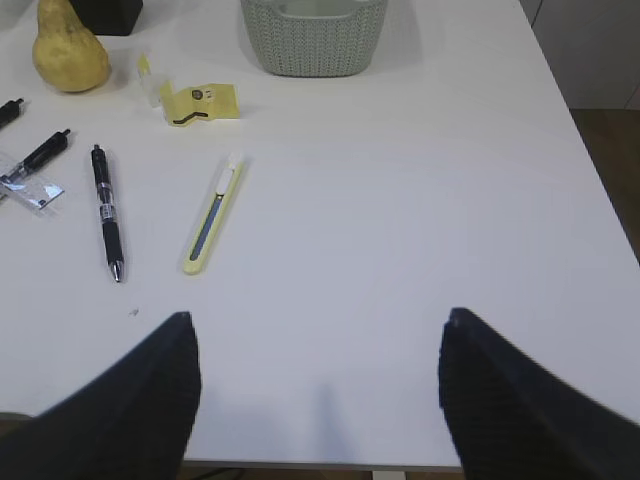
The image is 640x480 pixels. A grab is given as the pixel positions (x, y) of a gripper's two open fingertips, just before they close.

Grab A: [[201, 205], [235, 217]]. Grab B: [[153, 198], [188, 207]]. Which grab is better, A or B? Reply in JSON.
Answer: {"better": "A", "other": "misses"}

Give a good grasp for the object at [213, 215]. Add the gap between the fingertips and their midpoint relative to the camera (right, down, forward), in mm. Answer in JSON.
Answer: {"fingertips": [[196, 207], [238, 214]], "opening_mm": 37, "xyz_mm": [-88, -9, 411]}

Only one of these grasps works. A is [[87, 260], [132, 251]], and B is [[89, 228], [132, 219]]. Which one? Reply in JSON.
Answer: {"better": "B", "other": "off_balance"}

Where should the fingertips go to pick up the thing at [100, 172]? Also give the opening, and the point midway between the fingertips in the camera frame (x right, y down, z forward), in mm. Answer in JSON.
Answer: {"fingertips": [[88, 216], [129, 206]], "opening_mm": 33, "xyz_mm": [-176, -8, 408]}

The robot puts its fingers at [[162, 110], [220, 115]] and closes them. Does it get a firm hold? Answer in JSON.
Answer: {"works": false, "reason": "finger_hits_object"}

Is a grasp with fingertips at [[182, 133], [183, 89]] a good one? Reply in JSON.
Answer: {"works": true}

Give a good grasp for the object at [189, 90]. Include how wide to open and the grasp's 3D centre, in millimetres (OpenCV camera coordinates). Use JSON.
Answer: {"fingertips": [[154, 110], [247, 110]], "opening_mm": 89, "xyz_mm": [-117, -108, 478]}

